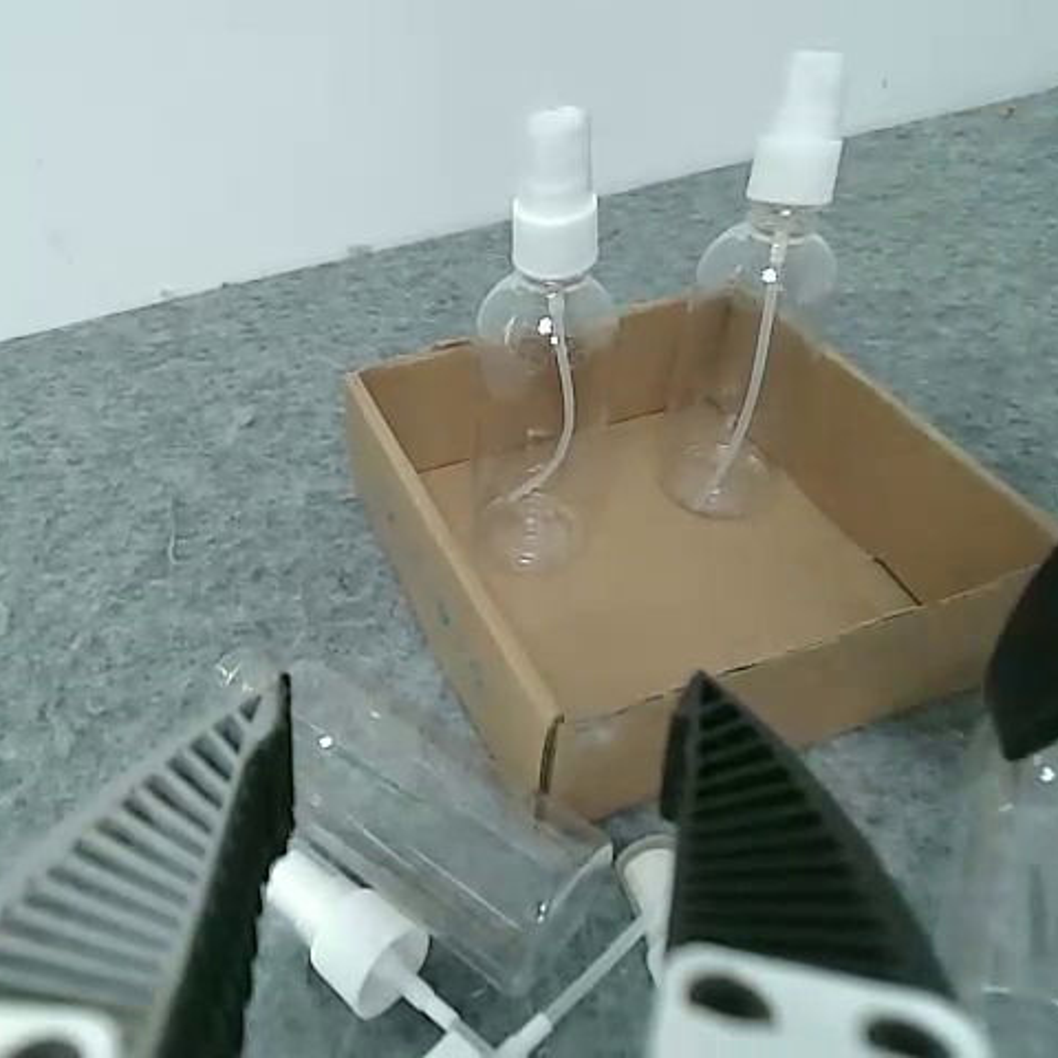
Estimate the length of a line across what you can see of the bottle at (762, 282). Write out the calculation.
Actual size ≈ 13.4 cm
Endpoints: (694, 509), (832, 54)
Size in the image = √((832 - 694)² + (509 - 54)²) = 475 px
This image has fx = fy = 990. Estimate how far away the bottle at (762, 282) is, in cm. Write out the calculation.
Distance = focal length × actual size / size in the image = 990 × 13.4 / 475 = 27.9 cm
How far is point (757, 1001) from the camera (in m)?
0.073
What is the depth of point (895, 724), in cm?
25.1
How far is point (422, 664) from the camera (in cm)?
27.4
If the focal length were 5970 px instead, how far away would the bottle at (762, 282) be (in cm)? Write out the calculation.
Distance = focal length × actual size / size in the image = 5970 × 13.4 / 475 = 168.4 cm
